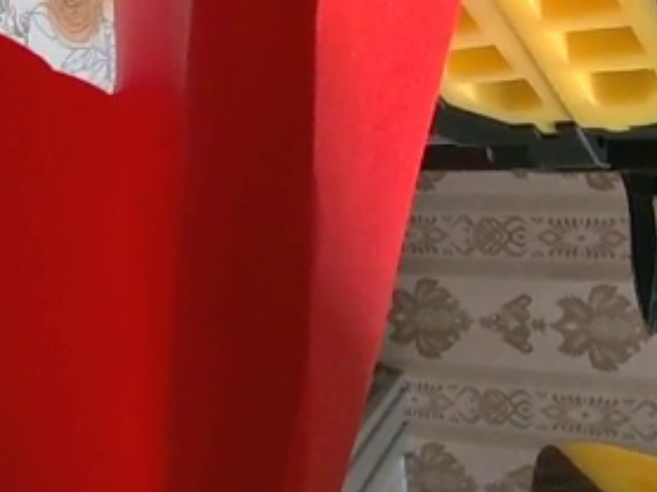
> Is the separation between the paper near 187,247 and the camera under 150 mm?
yes
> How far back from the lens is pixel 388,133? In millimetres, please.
93
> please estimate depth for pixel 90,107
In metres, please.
0.083
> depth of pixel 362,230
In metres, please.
0.089
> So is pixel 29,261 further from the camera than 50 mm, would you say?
yes
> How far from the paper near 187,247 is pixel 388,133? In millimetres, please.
24
